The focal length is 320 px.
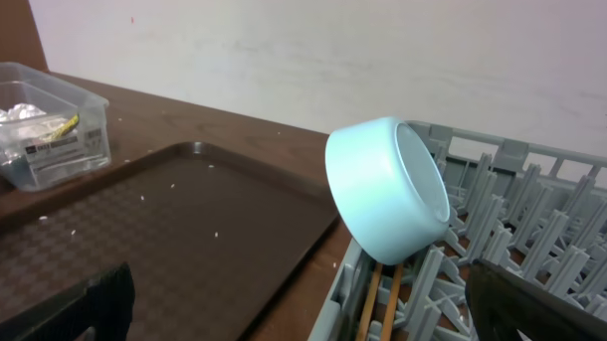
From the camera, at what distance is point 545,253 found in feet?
1.010

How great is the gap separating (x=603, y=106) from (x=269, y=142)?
51.5 centimetres

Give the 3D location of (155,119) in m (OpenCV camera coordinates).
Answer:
(-0.297, -0.102, 0.645)

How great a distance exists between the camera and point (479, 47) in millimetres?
492

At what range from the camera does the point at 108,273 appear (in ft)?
0.275

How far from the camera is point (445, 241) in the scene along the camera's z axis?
14.68 inches

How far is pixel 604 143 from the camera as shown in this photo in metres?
0.481

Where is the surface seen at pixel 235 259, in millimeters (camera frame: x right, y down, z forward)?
(-70, 92, 332)

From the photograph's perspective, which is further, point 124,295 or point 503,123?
point 503,123

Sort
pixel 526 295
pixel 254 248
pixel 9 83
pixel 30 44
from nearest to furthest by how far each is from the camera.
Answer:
pixel 526 295 < pixel 254 248 < pixel 9 83 < pixel 30 44

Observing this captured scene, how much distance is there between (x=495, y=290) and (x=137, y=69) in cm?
86.9

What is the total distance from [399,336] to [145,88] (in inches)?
30.74

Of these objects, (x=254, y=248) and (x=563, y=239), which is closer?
(x=254, y=248)

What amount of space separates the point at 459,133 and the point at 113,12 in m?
0.773

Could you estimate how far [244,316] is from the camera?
27.4 cm

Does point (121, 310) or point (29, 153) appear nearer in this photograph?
point (121, 310)

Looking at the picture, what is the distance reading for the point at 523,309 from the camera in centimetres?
7.3

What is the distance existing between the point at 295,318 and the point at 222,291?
71mm

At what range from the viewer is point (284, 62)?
623mm

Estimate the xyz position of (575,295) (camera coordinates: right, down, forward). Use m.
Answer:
(0.256, 0.118, 0.302)

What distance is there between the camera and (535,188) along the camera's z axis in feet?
1.352

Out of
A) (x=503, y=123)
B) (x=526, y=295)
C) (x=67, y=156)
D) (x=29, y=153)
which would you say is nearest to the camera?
(x=526, y=295)

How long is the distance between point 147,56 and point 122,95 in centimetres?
11.1
